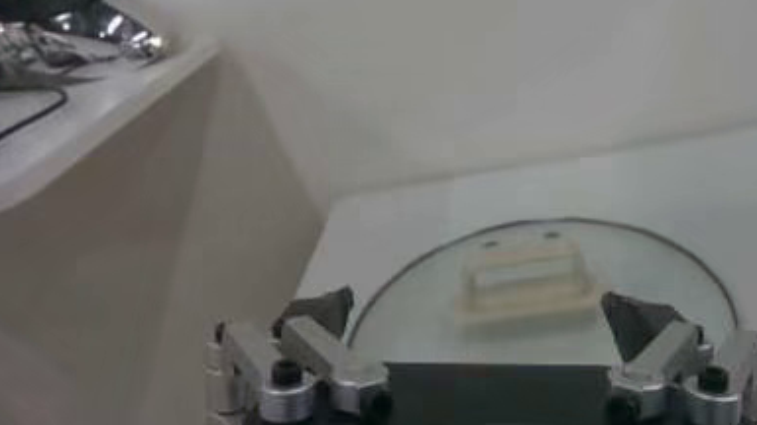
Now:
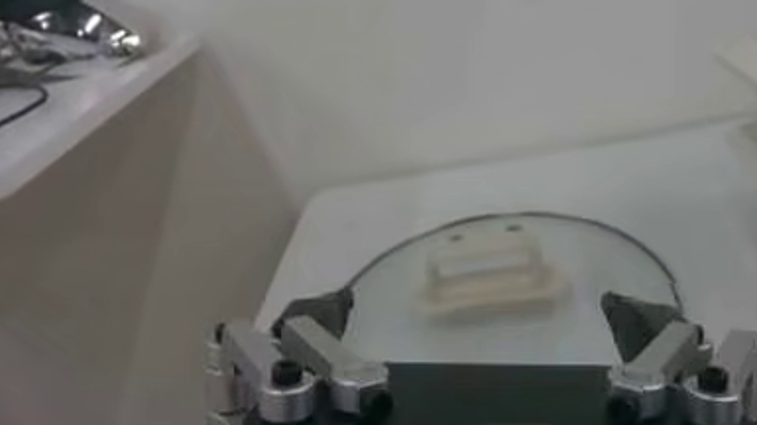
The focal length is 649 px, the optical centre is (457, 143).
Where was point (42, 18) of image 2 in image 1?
[63, 19]
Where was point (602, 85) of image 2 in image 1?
[640, 85]
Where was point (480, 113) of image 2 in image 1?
[512, 114]
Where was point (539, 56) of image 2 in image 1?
[574, 54]
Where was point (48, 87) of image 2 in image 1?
[68, 89]
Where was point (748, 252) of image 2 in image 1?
out of view
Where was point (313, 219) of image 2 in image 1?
[339, 225]
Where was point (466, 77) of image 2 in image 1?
[498, 78]
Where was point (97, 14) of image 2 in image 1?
[119, 15]
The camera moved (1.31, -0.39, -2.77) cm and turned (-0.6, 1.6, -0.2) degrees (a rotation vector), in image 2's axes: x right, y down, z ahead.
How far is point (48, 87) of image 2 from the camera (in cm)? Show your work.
Same point in image 1: (68, 89)
Lens distortion: small
With the camera's turn undone = (68, 89) rotated by (0.6, -1.6, 0.2) degrees = (43, 80)
Parallax in y = 80 - 87 = -7 px, too small to triangulate
Estimated depth ≈ 56.7 cm
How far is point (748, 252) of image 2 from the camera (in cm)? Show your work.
Same point in image 1: out of view, so can't triangulate
Estimated depth ≈ 51.3 cm
